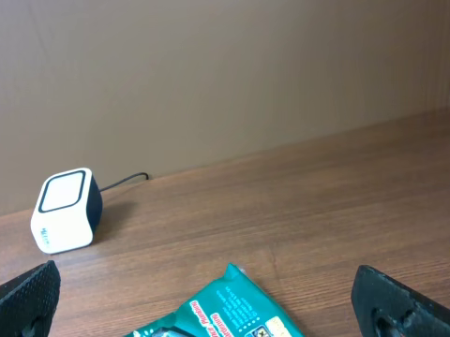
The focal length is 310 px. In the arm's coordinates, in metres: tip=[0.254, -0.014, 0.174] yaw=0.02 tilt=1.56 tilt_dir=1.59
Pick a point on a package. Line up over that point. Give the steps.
Package: pixel (231, 310)
Spot straight below the gripper: below the picture
Error right in the picture ~ -0.015 m
Error up in the picture ~ 0.117 m
Picture right, in the arm's axes = (cos(yaw), sin(yaw)) = (cos(0.02), sin(0.02)) = (1.000, 0.020)
Picture up, in the arm's axes = (-sin(yaw), cos(yaw)) = (-0.020, 1.000)
Move = error right * picture right + error up * picture up = -0.015 * (1.000, 0.020) + 0.117 * (-0.020, 1.000) = (-0.017, 0.117) m
New position = tip + move = (0.254, -0.014) + (-0.017, 0.117) = (0.237, 0.103) m
Length of the move = sqrt((-0.017)**2 + 0.117**2) = 0.118 m
Lined up already (within 0.02 m)? 0.118 >= 0.02, so no
